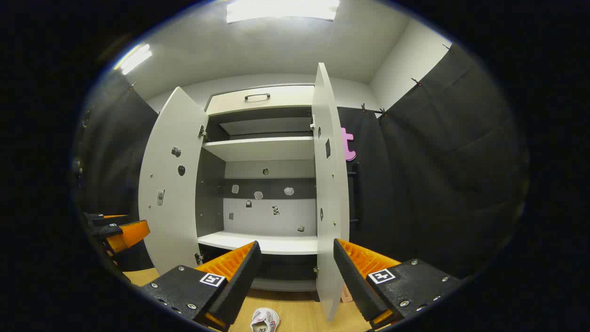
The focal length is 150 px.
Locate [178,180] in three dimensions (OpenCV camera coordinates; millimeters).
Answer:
(-396, 50, 395)

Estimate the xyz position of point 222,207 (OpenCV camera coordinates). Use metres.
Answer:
(-0.397, 0.255, 0.728)

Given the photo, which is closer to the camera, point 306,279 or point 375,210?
point 306,279

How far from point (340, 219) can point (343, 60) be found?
8.287 ft

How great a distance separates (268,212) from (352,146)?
770mm

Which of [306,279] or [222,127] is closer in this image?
[306,279]

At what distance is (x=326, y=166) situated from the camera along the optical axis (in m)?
0.325

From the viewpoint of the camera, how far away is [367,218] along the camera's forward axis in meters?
0.845

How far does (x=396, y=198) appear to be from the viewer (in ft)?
2.822

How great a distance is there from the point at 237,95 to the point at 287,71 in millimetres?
1899

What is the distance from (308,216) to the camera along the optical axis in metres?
0.722

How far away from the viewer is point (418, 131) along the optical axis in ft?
2.387

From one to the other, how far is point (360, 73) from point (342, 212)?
2.721 metres

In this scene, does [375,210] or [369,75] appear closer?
[375,210]

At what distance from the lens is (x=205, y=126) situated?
56.8cm

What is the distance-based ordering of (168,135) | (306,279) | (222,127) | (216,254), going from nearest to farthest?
(168,135), (306,279), (216,254), (222,127)

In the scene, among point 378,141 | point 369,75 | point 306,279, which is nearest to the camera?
point 306,279

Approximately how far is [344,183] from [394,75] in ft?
7.383

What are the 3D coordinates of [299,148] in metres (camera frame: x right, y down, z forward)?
(0.020, -0.089, 0.654)

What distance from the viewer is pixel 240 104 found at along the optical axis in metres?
0.595

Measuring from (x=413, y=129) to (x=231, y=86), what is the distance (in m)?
2.398

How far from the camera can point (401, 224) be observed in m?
0.753

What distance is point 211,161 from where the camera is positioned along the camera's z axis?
0.644 m
